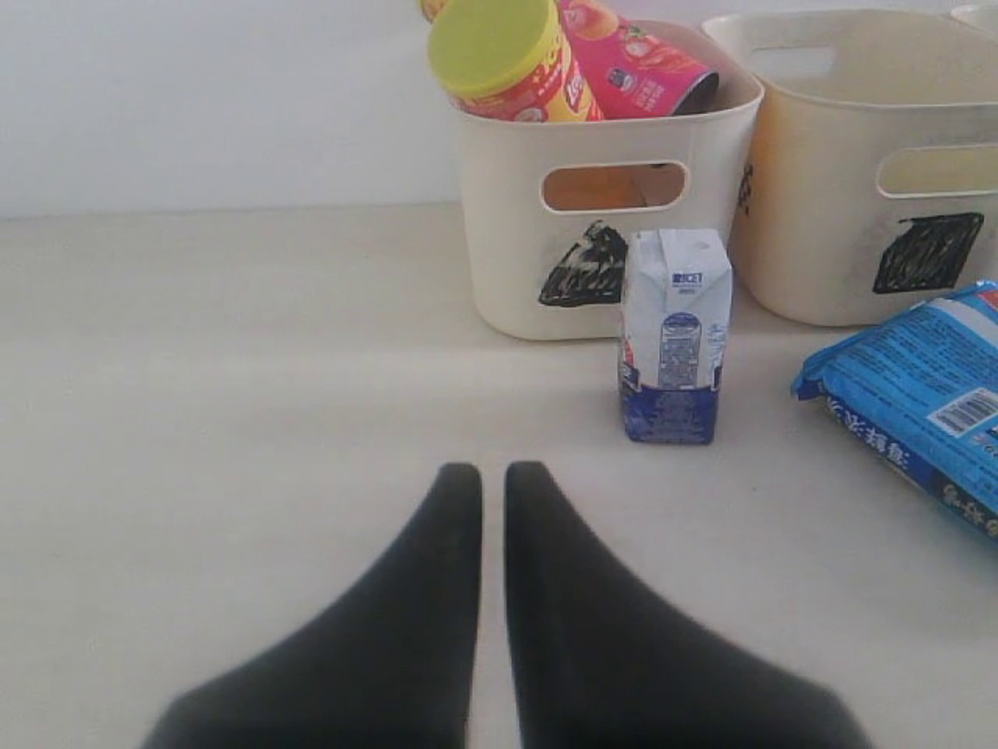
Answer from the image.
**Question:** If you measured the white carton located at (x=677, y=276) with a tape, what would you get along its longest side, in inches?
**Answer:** about 4.3 inches

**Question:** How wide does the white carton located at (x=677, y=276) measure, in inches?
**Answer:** about 1.9 inches

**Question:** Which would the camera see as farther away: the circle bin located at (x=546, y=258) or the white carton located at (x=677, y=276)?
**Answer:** the circle bin

